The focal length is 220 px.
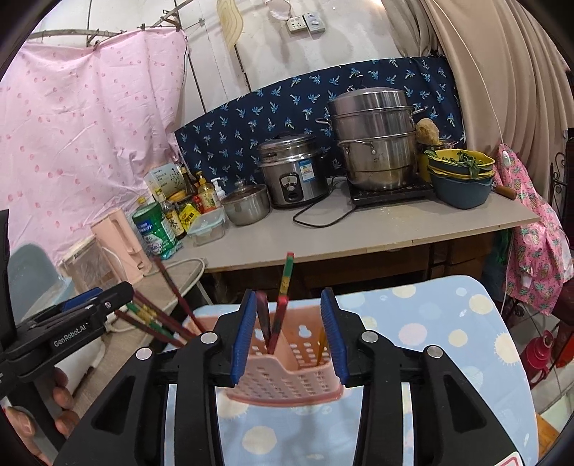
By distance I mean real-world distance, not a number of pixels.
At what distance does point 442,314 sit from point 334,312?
1.090ft

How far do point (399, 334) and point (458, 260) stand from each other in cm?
48.7

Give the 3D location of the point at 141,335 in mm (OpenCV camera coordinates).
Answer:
(-318, 206, 373)

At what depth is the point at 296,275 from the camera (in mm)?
733

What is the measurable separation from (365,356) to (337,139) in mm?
719

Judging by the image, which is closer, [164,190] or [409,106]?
[409,106]

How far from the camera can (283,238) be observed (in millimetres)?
651

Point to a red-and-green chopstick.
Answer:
[282,305]

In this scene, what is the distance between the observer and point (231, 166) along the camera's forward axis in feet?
3.63

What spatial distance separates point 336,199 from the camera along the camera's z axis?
0.82 metres

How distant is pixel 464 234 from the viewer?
430 millimetres

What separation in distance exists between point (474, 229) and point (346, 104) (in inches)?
19.48

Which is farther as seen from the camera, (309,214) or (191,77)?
(191,77)

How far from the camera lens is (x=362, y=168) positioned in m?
0.64

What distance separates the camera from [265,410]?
0.837 ft

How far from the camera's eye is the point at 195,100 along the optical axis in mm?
995

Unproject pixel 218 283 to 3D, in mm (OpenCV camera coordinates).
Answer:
(-252, 154, 760)

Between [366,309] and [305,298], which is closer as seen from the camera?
[366,309]
